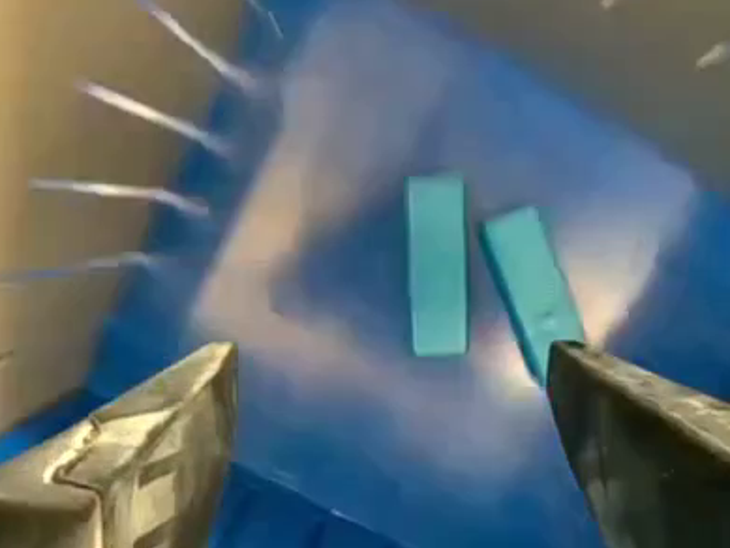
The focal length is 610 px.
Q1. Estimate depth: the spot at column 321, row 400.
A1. Approximately 11.0 inches.

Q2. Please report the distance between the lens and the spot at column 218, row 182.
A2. Roughly 10.8 inches from the viewpoint.

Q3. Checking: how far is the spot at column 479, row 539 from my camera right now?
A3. It's about 11.1 inches away.

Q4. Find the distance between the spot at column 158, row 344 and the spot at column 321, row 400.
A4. Around 3.2 inches, point to point.

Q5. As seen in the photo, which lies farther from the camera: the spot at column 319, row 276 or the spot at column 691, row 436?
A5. The spot at column 319, row 276 is further.

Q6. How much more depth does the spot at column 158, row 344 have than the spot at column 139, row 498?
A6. 8.4 inches, approximately.

